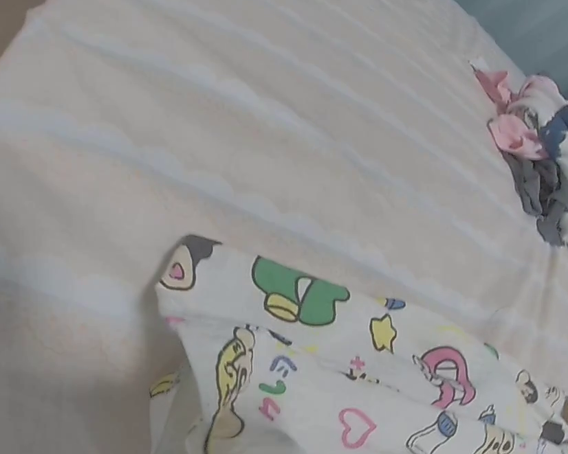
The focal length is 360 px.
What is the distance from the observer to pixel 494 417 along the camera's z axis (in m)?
0.208

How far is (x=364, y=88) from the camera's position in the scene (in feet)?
1.077

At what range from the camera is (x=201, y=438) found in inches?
4.01

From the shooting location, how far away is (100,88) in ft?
0.586

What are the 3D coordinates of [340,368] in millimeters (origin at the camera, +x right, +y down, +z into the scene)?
(27, 63, 155)

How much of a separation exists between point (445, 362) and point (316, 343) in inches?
3.87

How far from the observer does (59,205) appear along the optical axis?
0.138m

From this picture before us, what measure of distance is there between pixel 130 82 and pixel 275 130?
0.093m

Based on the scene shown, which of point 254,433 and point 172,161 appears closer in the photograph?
point 254,433

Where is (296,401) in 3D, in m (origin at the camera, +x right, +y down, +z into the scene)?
(0.006, 0.067, 0.129)

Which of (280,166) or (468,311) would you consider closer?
(280,166)

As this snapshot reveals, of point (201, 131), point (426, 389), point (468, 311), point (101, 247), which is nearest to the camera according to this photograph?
point (101, 247)

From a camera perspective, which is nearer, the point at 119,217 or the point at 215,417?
the point at 215,417

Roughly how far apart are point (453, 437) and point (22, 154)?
0.881 ft

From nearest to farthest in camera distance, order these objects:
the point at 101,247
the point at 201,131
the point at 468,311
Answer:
the point at 101,247, the point at 201,131, the point at 468,311

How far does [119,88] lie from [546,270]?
520mm

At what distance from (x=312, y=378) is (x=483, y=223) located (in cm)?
29.6

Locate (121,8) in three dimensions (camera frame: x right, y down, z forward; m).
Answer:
(-0.105, -0.158, 0.220)

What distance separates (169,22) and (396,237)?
21.9cm

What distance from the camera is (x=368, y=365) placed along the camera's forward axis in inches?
6.62

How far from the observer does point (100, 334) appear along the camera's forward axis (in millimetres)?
122

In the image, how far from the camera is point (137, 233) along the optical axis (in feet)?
0.497

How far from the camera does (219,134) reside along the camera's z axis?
8.13 inches
